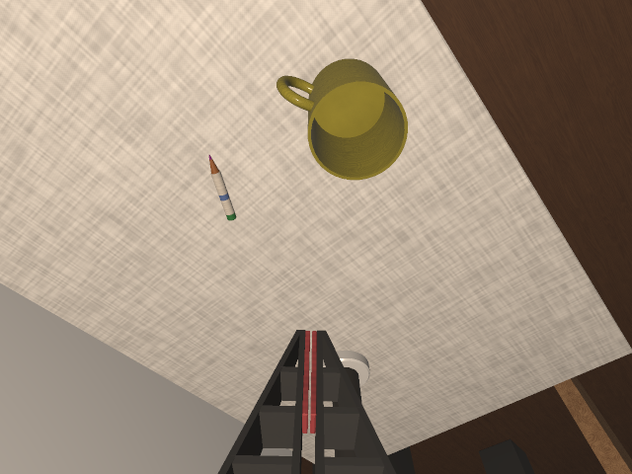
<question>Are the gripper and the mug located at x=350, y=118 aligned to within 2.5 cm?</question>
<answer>No.</answer>
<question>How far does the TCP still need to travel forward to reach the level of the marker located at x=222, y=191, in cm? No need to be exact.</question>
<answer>35 cm.</answer>
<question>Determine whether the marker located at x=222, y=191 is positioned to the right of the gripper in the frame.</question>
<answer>No.</answer>
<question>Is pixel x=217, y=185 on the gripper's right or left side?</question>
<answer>Left.</answer>
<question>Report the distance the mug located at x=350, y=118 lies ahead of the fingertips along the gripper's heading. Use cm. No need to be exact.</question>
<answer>36 cm.</answer>
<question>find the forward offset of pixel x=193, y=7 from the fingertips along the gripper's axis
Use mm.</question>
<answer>365 mm.</answer>
